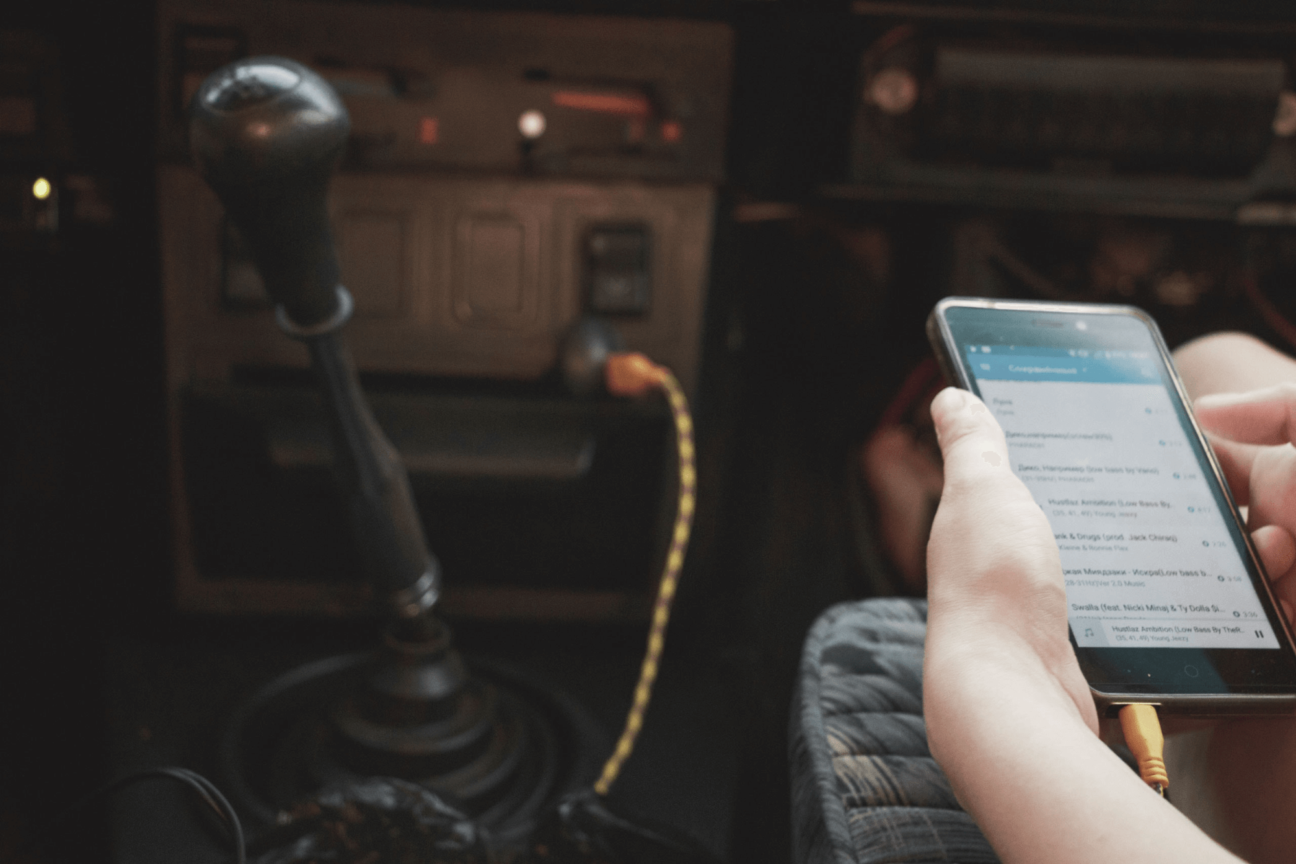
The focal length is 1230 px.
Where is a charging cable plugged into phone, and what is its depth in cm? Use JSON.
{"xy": [1146, 744], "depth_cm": 35.5}
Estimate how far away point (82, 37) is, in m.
0.64
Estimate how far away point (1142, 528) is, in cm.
40.7
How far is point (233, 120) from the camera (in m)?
0.44
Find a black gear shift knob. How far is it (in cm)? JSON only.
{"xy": [275, 174], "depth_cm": 44.9}
